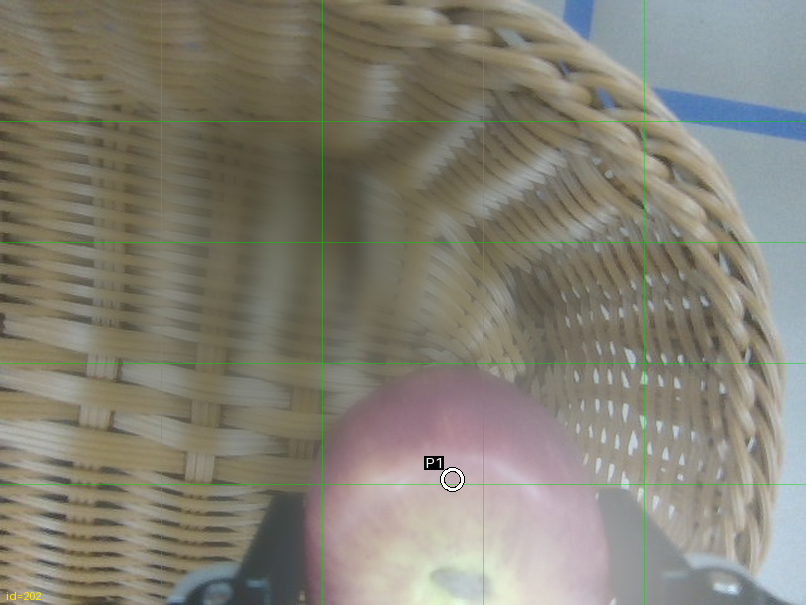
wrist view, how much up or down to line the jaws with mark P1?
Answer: 0.023 m up.
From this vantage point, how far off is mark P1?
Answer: Around 0.126 m.
